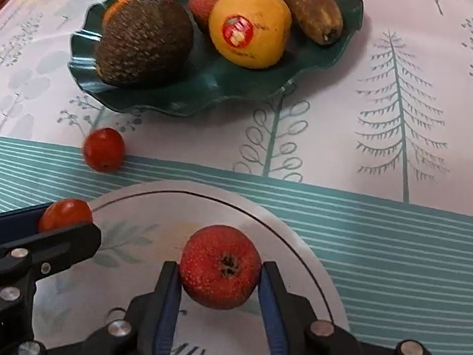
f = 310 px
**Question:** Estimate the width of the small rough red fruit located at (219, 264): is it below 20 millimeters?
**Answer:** Nope.

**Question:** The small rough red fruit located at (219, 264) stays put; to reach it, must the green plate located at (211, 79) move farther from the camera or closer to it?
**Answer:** closer

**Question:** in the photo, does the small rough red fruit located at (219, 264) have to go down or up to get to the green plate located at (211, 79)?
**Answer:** up

